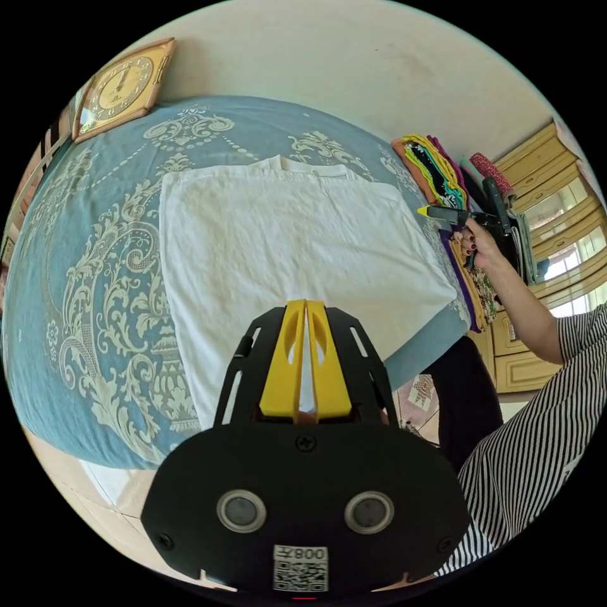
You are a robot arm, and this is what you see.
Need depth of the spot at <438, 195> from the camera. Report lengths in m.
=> 0.613 m.
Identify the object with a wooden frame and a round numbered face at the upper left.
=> It is a clock.
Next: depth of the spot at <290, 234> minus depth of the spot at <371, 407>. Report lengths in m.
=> 0.232 m.
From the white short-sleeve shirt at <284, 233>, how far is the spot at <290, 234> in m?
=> 0.011 m.
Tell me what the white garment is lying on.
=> The white garment is lying on the blue patterned cover of a bed.
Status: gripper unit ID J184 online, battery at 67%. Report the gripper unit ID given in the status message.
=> The gripper unit ID is J184.
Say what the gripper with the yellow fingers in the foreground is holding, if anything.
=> Nothing; its jaws look empty.
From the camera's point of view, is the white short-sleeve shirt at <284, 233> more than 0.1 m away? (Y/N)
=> Y.
